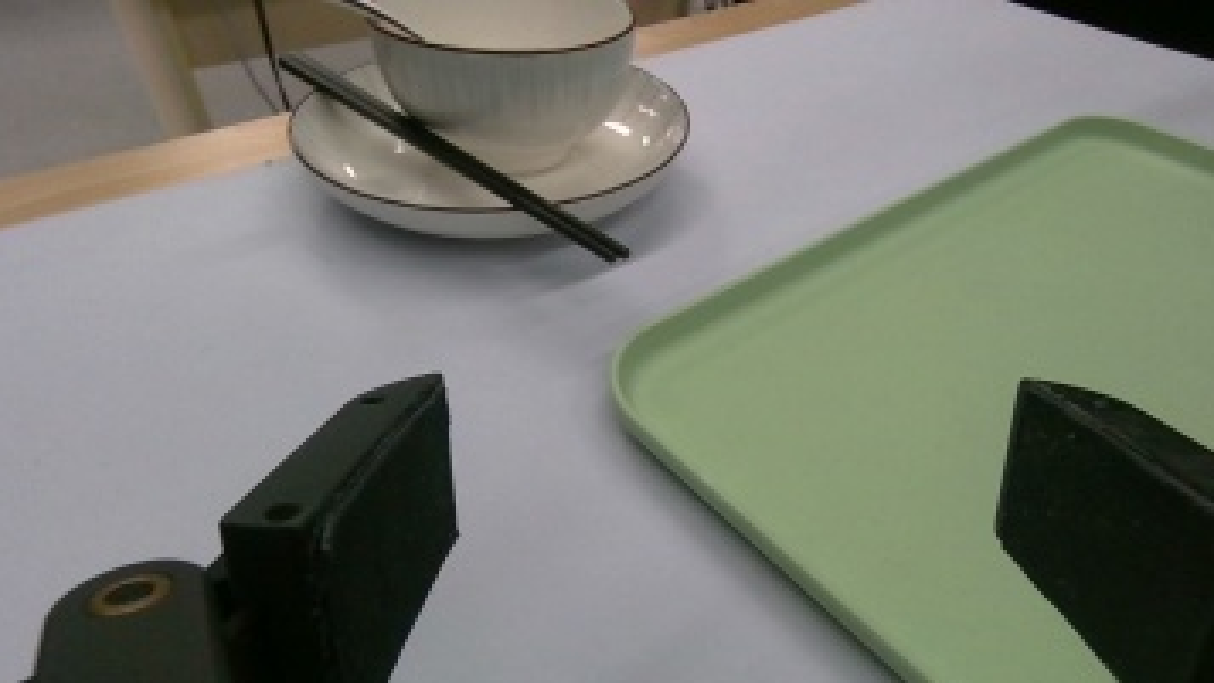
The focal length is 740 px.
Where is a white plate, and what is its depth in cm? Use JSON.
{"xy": [348, 158], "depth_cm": 34.4}
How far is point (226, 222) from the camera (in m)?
0.32
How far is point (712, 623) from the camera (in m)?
0.20
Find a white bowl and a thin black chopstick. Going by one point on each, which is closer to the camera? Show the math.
White bowl: at (511, 76), depth ≈ 29.1 cm
Thin black chopstick: at (304, 69), depth ≈ 33.3 cm
Comparison: 29.1 < 33.3
Closer to the camera: white bowl
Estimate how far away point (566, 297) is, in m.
0.29
